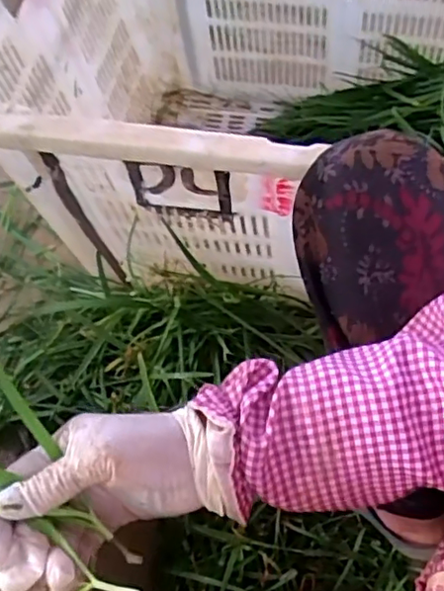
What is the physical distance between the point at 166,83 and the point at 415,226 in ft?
2.357

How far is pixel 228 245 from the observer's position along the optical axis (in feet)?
2.100

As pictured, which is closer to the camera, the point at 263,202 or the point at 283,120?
the point at 263,202

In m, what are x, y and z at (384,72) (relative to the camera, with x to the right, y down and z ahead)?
(0.250, -0.332, 0.912)

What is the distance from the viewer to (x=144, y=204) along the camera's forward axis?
1.961 feet

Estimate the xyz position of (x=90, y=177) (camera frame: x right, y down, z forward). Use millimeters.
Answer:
(-117, -105, 580)

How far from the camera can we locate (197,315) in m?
0.642

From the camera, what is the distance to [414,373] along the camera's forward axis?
0.337 meters

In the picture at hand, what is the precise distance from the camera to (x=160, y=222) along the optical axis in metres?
0.624

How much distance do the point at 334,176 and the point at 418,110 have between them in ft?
1.675

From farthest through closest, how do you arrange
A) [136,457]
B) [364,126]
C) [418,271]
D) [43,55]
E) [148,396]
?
[364,126] → [43,55] → [148,396] → [418,271] → [136,457]

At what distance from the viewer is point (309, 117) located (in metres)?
0.889

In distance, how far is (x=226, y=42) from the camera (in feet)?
3.096

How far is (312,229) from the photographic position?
402 mm

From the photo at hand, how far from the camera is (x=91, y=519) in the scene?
1.099 ft

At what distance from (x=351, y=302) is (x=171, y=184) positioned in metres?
0.236

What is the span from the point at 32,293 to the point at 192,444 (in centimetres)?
58.7

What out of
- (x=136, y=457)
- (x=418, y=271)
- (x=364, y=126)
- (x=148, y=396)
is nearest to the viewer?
(x=136, y=457)

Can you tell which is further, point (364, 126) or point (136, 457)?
point (364, 126)

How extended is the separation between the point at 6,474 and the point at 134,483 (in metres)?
0.070

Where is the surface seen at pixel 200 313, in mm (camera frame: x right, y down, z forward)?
(-21, 23, 644)

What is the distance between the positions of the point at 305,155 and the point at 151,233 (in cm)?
23.1

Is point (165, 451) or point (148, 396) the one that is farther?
point (148, 396)
